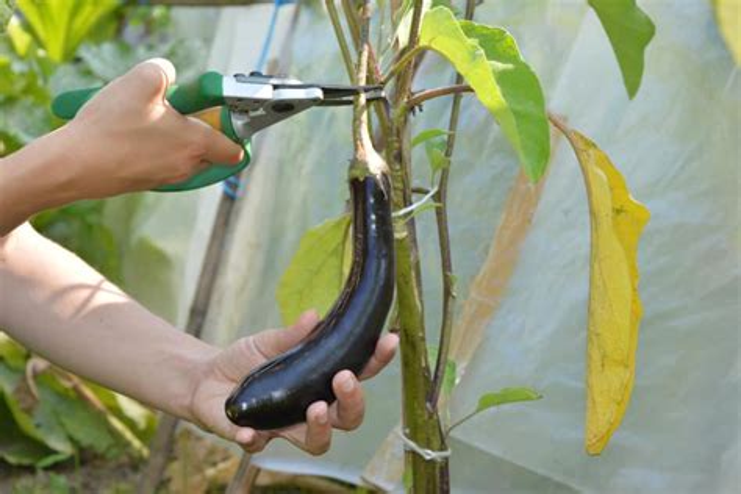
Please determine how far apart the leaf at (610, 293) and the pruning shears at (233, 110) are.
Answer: My estimate is 0.28 meters.
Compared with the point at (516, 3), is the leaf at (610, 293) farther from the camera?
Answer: Nope.
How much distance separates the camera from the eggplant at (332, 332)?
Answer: Maybe 1.19 meters.
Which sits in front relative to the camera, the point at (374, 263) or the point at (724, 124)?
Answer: The nearer one is the point at (374, 263).
